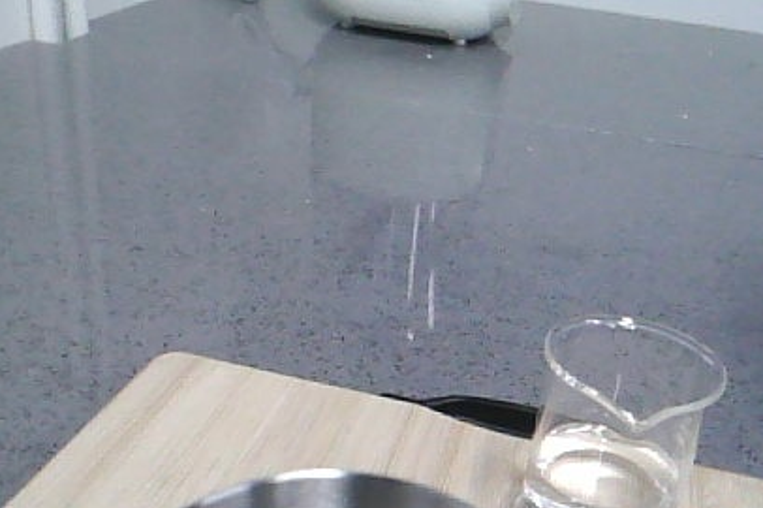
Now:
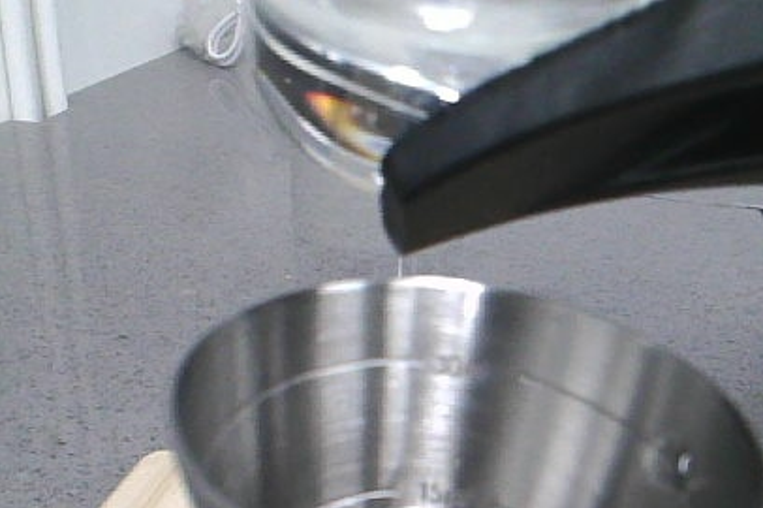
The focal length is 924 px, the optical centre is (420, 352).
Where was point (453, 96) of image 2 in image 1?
moved
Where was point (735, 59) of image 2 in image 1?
moved
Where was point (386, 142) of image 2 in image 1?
moved
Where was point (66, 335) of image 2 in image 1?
[81, 244]
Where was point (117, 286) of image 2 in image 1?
[133, 201]
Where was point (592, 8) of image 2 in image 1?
moved
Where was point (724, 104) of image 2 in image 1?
moved
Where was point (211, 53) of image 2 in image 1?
out of view
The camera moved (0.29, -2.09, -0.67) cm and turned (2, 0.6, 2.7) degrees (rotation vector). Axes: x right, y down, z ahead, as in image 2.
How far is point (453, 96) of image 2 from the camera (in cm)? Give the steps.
Match in image 1: it moved, so can't triangulate
Depth by eye ≈ 9.4 cm
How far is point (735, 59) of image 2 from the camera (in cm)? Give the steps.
Match in image 1: it moved, so can't triangulate
Depth by eye ≈ 8.6 cm
